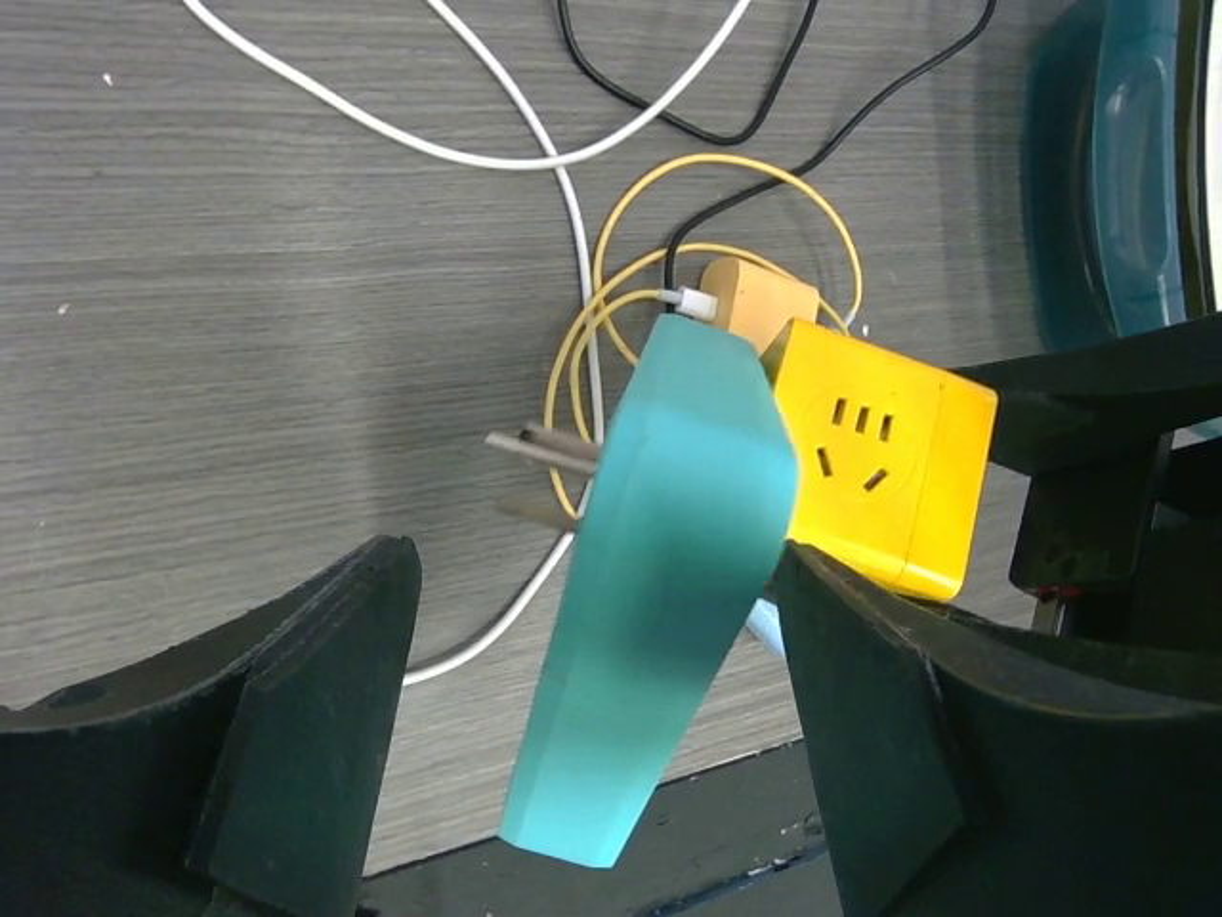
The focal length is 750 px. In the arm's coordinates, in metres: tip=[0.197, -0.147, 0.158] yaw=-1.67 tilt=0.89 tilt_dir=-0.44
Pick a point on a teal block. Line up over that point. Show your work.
Teal block: pixel (694, 491)
Where the gripper would land: (595, 554)
Error right in the picture ≈ 0.004 m
Error up in the picture ≈ 0.016 m
Picture right, in the arm's axes = (cos(yaw), sin(yaw)) = (cos(-1.67), sin(-1.67)) = (-0.099, -0.995)
Picture up, in the arm's axes = (-sin(yaw), cos(yaw)) = (0.995, -0.099)
Move = error right · picture right + error up · picture up = 0.004 · (-0.099, -0.995) + 0.016 · (0.995, -0.099) = (0.016, -0.006) m
Target = tip + move = (0.197, -0.147) + (0.016, -0.006) = (0.213, -0.153) m
Length of the move = √(0.016² + (-0.006)²) = 0.017 m
Already lined up (within 0.02 m)? 0.017 < 0.02, so yes
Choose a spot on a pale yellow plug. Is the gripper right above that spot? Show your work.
Pale yellow plug: pixel (760, 300)
Where the gripper would land: (595, 554)
Error right in the picture ≈ 0.114 m
Error up in the picture ≈ 0.074 m
Picture right, in the arm's axes = (cos(yaw), sin(yaw)) = (cos(-1.67), sin(-1.67)) = (-0.099, -0.995)
Picture up, in the arm's axes = (-sin(yaw), cos(yaw)) = (0.995, -0.099)
Move = error right · picture right + error up · picture up = 0.114 · (-0.099, -0.995) + 0.074 · (0.995, -0.099) = (0.062, -0.121) m
Target = tip + move = (0.197, -0.147) + (0.062, -0.121) = (0.259, -0.268) m
Length of the move = √(0.062² + (-0.121)²) = 0.136 m
Lined up (within 0.02 m)? 0.136 ≥ 0.02, so no
